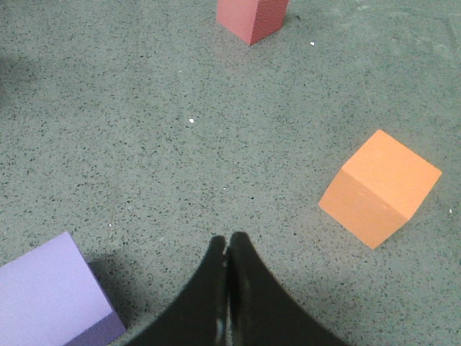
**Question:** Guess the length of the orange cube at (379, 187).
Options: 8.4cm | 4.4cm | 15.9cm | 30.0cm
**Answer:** 8.4cm

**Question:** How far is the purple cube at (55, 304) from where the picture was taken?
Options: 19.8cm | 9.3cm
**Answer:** 19.8cm

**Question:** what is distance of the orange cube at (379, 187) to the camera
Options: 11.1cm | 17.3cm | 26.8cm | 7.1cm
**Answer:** 26.8cm

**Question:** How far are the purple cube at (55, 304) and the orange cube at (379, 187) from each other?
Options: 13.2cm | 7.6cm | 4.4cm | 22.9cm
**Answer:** 22.9cm

